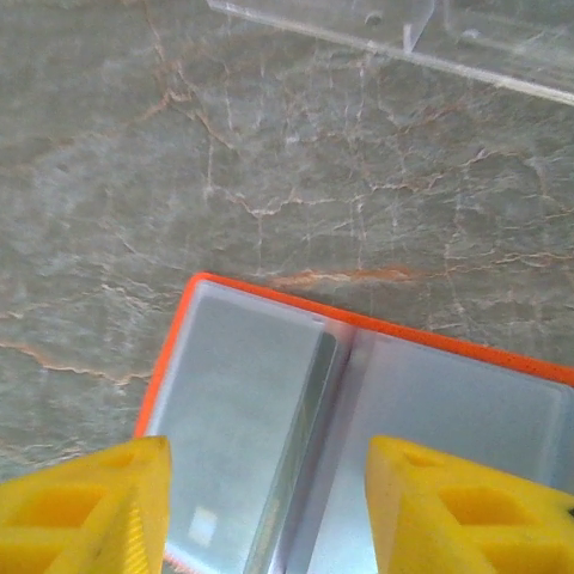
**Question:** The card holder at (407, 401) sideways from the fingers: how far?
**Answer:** 1.5 inches to the right to line up with the card holder at (407, 401).

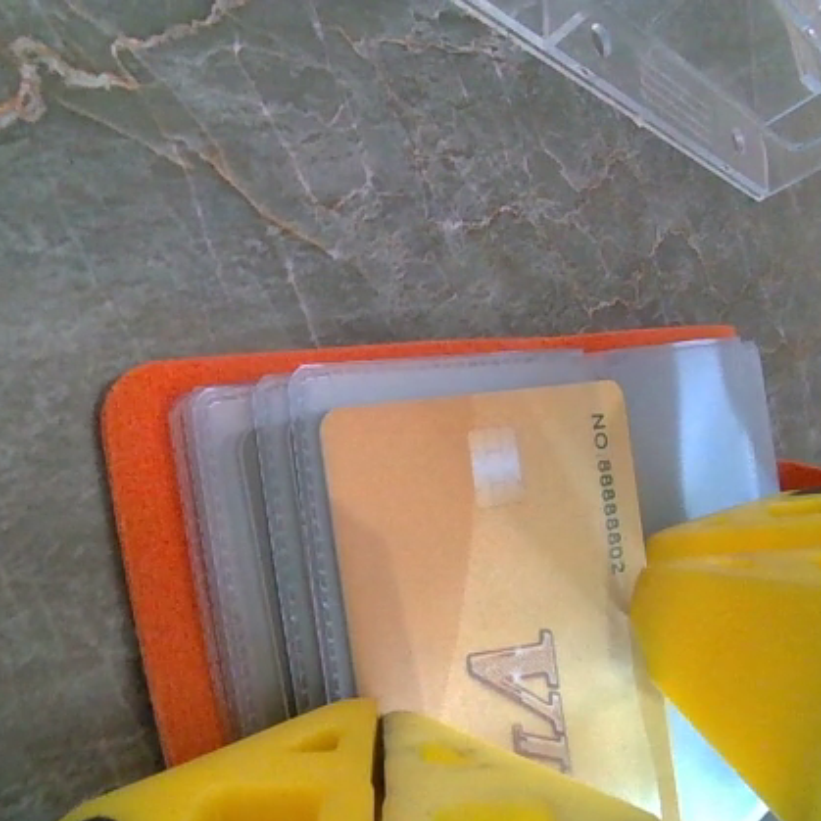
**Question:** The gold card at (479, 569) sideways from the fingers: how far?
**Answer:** 0.5 inches to the right to line up with the gold card at (479, 569).

